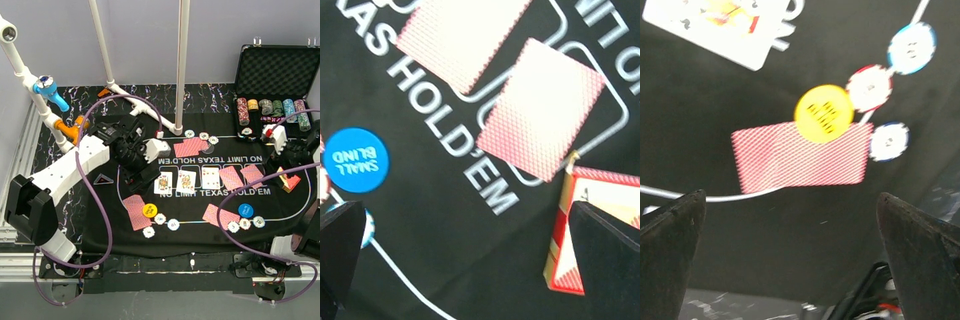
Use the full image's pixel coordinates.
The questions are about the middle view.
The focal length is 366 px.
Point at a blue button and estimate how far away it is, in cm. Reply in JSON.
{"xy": [355, 160], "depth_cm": 27.8}
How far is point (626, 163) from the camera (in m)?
0.274
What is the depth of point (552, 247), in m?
0.284
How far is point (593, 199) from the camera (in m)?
0.260
